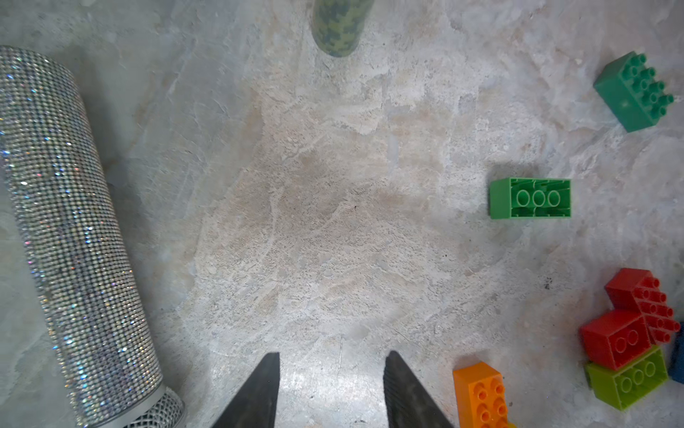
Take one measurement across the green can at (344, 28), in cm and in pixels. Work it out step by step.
Actual size ≈ 3.9 cm
Edges: (311, 28), (363, 28)
Apparent size = 363 - 311 = 52 px
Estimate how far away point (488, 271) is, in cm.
21.2
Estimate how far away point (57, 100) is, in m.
0.130
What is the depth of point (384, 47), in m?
0.196
